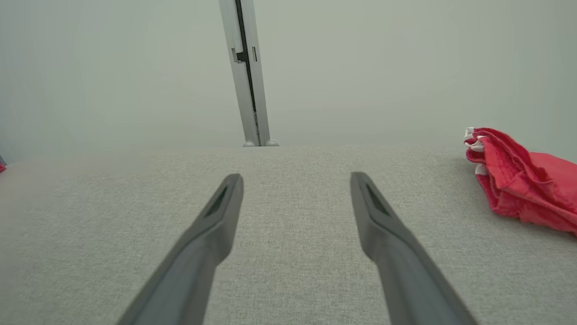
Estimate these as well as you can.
In the depth comparison of the surface at (318, 237) and the surface at (425, 51), the closer one is the surface at (318, 237).
A string stretched from the surface at (227, 244) to the surface at (425, 51) would measure 72.4 centimeters.
Looking at the surface at (336, 216) and the surface at (390, 163), what sits nearer the lens is the surface at (336, 216).
The surface at (328, 159) and the surface at (336, 216) are 13.7 centimeters apart.
The distance from the camera to the surface at (332, 242) is 26.6 centimeters.
The surface at (328, 159) appears at a camera distance of 41.7 centimeters.
Between the surface at (390, 163) and the surface at (318, 237), the distance is 18.6 centimeters.
Measured from the camera, the surface at (227, 244) is 8.4 centimeters away.
